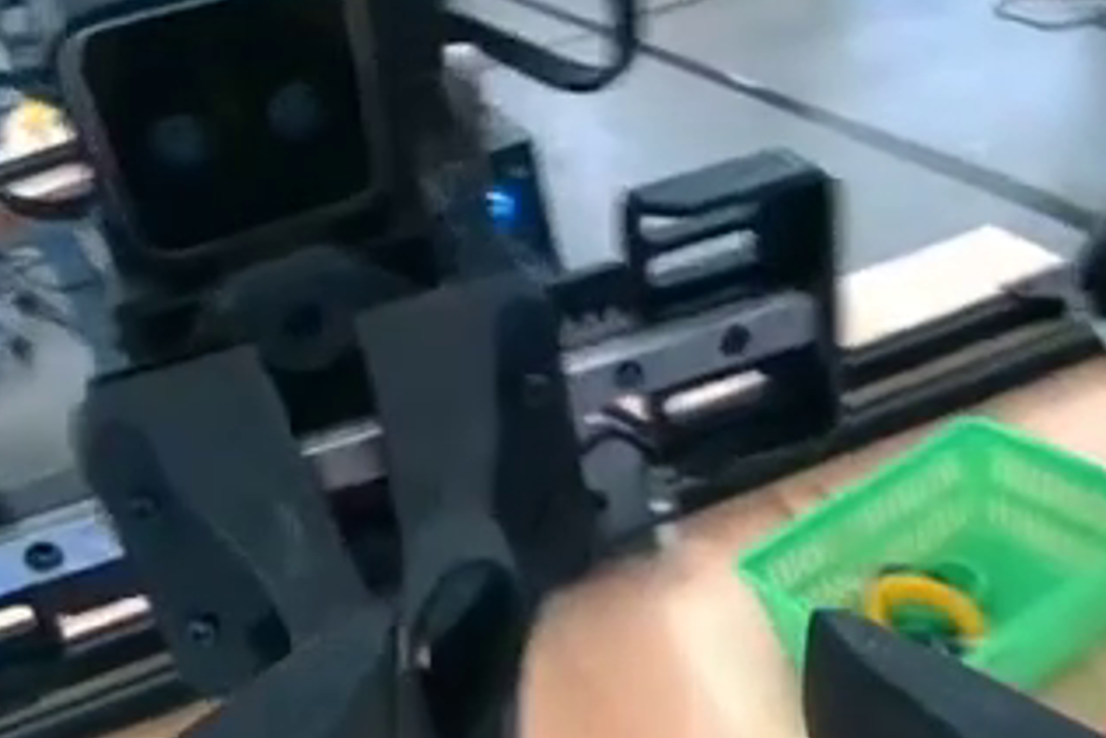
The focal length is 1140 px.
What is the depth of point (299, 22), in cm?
16.5
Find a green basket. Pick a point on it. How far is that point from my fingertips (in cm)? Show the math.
Where the fingertips would meet: at (620, 660), depth: about 10.9 cm
Green basket: at (992, 505), depth: about 54.8 cm
Forward = object depth - fingertip depth = 54.8 - 10.9 = 43.9 cm
Right of the fingertips: about 22.3 cm
Down from the fingertips: about 0.0 cm
Distance = sqrt(forward^2 + right^2 + down^2) = sqrt(43.9^2 + 22.3^2 + 0.0^2) = 49.2 cm
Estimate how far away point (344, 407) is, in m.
0.19
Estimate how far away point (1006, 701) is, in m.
0.09
